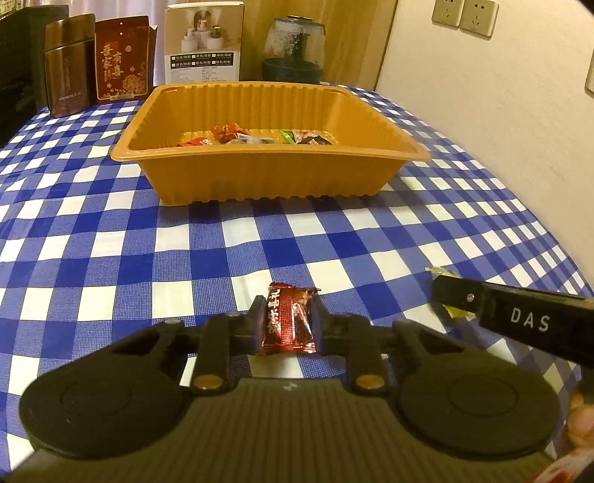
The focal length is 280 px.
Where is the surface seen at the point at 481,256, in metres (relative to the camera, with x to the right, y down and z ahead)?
(0.200, 0.023, 0.239)

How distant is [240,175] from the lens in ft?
0.712

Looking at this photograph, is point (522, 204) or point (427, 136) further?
point (427, 136)

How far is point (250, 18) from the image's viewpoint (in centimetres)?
46.3

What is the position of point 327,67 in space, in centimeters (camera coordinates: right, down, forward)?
(9.6, -42.5, 60.7)

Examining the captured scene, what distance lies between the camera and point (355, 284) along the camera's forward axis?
0.196 metres

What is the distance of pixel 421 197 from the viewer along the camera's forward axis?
0.990 ft

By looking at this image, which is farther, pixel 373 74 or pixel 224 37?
pixel 373 74

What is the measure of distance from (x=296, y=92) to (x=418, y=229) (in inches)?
9.71

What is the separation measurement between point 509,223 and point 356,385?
384mm

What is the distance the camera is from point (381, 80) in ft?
2.164

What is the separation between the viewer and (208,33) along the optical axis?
0.360 metres

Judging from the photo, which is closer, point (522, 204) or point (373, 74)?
point (522, 204)

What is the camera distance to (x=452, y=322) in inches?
6.98

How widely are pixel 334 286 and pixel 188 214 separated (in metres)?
0.134

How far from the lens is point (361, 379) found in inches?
2.40

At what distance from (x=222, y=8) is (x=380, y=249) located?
0.439 meters

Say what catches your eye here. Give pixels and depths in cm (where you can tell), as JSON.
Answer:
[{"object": "red-wrapped candy", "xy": [287, 323], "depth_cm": 14.4}, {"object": "red box", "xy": [121, 60], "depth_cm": 35.8}, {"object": "glass jar", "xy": [293, 48]}, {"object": "brown tin", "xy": [68, 64]}, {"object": "orange tray", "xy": [267, 182], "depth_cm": 23.3}, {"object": "white carton", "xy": [202, 42], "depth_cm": 36.9}]
